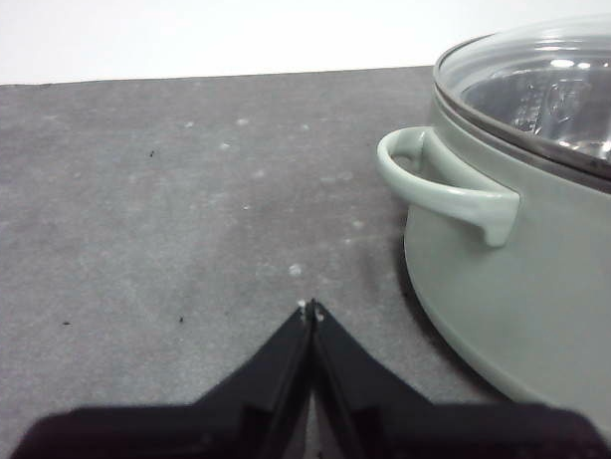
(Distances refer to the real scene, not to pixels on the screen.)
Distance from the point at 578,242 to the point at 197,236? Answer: 274 millimetres
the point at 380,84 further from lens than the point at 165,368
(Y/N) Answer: Y
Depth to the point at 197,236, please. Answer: 364 millimetres
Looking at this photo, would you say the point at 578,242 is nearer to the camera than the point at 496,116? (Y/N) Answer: Y
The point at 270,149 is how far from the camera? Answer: 496 millimetres
